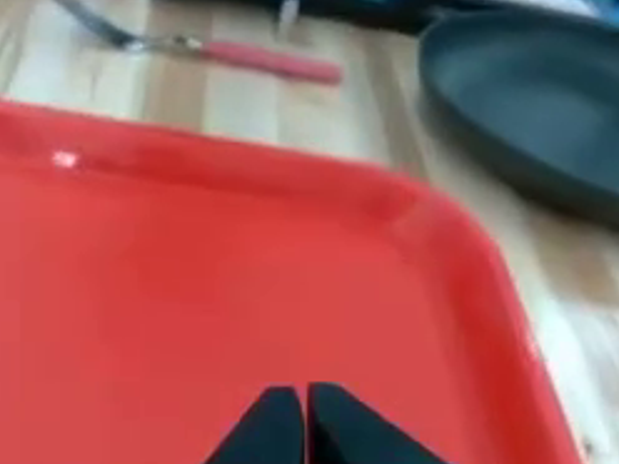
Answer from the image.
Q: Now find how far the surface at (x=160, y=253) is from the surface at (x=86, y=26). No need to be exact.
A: 23 centimeters
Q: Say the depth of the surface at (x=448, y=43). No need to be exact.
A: 58 centimeters
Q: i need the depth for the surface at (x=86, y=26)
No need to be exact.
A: 52 centimeters
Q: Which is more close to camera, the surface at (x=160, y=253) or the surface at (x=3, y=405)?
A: the surface at (x=3, y=405)
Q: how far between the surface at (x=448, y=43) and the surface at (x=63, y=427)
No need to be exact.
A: 41 centimeters
